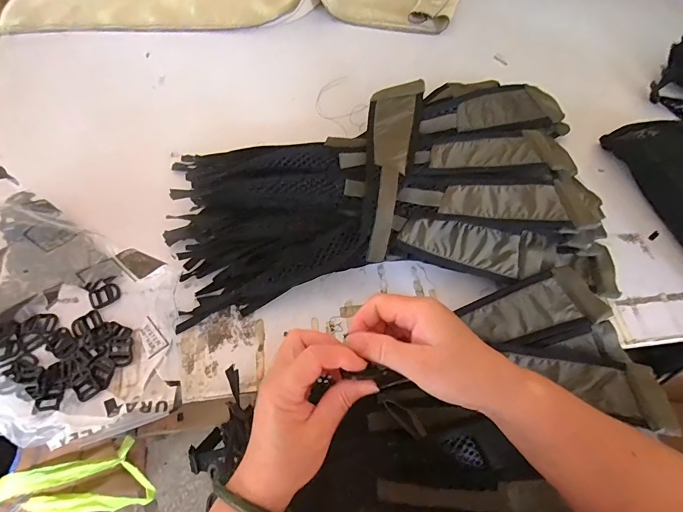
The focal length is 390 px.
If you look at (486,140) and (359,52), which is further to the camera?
(359,52)

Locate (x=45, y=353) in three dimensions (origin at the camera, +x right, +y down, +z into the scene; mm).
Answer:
(-361, 119, 461)

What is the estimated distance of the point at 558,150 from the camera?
0.555 meters

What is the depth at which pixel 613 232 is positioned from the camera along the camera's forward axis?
1.839ft

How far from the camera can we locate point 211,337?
0.481m

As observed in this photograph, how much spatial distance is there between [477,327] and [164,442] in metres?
1.015

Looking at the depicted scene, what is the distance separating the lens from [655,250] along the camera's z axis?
54.4cm

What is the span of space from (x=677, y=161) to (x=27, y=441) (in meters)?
0.871

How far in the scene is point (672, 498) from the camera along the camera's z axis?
268 millimetres

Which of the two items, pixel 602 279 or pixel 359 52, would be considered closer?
pixel 602 279

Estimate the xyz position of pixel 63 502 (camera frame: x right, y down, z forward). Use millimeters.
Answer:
(-518, 461, 700)

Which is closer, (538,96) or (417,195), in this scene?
(417,195)

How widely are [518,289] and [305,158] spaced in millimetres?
320

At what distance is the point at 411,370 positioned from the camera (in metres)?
0.285

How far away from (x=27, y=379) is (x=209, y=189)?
31.2 centimetres

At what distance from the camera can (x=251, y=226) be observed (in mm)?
501

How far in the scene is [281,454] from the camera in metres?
0.266

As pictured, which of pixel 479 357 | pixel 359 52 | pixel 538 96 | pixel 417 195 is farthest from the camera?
pixel 359 52

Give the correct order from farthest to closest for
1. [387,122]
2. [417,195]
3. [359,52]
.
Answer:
[359,52] → [387,122] → [417,195]

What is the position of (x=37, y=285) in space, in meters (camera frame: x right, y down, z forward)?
(-0.403, 0.039, 0.503)

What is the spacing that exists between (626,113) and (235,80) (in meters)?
0.627

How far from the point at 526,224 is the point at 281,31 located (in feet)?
1.762

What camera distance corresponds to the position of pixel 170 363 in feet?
1.501
